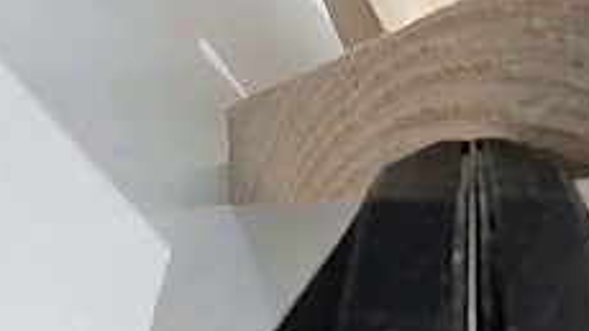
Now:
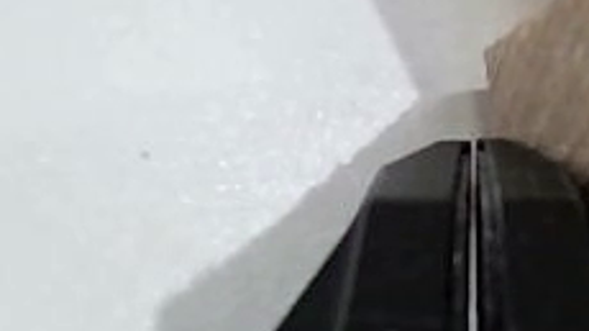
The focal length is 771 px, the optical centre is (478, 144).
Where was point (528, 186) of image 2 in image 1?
on the gripper
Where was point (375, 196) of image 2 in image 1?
on the gripper
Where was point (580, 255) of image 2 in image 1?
on the gripper
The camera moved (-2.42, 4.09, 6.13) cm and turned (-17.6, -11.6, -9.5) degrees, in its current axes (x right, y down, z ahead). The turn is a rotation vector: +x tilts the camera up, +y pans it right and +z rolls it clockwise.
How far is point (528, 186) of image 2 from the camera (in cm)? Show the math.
Same point in image 1: it moves with the camera, so can't triangulate
Depth by eye ≈ 8.2 cm
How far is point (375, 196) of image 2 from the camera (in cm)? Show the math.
Same point in image 1: it moves with the camera, so can't triangulate
Depth by eye ≈ 8.2 cm
